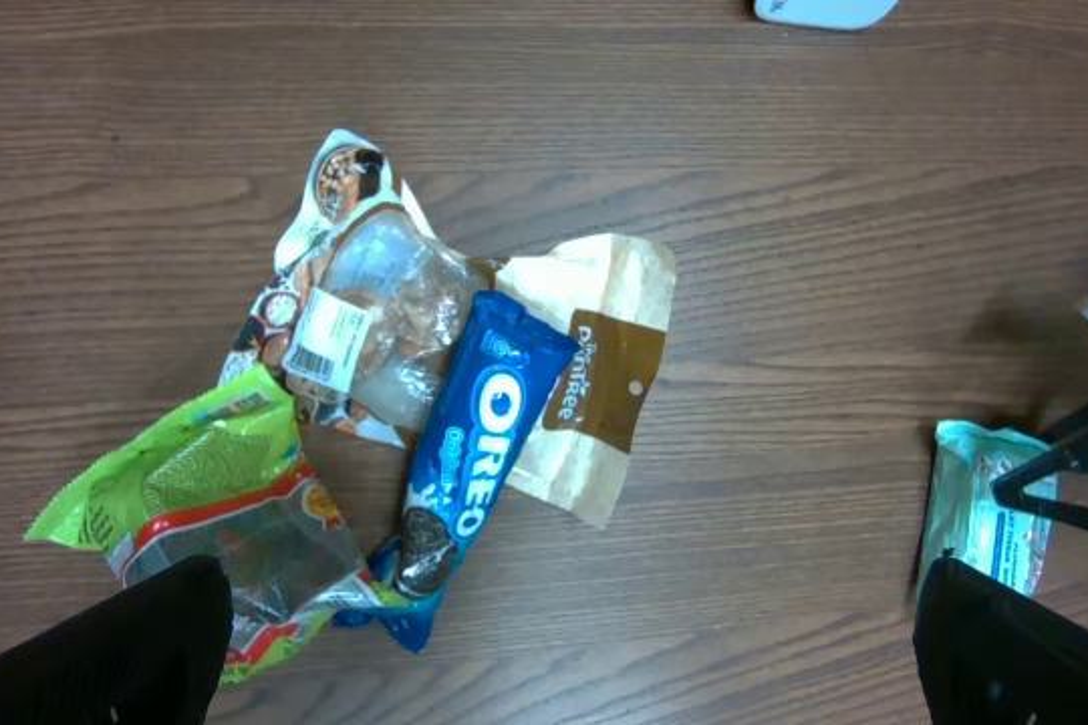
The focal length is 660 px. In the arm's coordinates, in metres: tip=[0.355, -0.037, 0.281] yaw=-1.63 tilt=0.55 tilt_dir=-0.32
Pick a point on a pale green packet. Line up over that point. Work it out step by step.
Pale green packet: at (994, 536)
Spot straight below the gripper: (487, 465)
Gap right in the image ≈ 0.304 m
Gap up in the image ≈ -0.045 m
Image right, in the arm's axes = (cos(yaw), sin(yaw)) = (cos(-1.63), sin(-1.63)) = (-0.059, -0.998)
Image up, in the arm's axes = (-sin(yaw), cos(yaw)) = (0.998, -0.059)
Move = gap right · image right + gap up · image up = 0.304 · (-0.059, -0.998) + (-0.045) · (0.998, -0.059) = (-0.063, -0.301) m
Goal = tip + move = (0.355, -0.037) + (-0.063, -0.301) = (0.292, -0.338) m
Distance to move = √((-0.063)² + (-0.301)²) = 0.308 m
Already lined up (within 0.02 m)? 0.308 ≥ 0.02, so no
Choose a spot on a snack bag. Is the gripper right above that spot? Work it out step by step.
Snack bag: at (206, 490)
Spot straight below the gripper: (487, 465)
Gap right in the image ≈ -0.133 m
Gap up in the image ≈ -0.012 m
Image right, in the arm's axes = (cos(yaw), sin(yaw)) = (cos(-1.63), sin(-1.63)) = (-0.059, -0.998)
Image up, in the arm's axes = (-sin(yaw), cos(yaw)) = (0.998, -0.059)
Move = gap right · image right + gap up · image up = -0.133 · (-0.059, -0.998) + (-0.012) · (0.998, -0.059) = (-0.004, 0.133) m
Goal = tip + move = (0.355, -0.037) + (-0.004, 0.133) = (0.351, 0.096) m
Distance to move = √((-0.004)² + 0.133²) = 0.133 m
Lined up (within 0.02 m)? 0.133 ≥ 0.02, so no
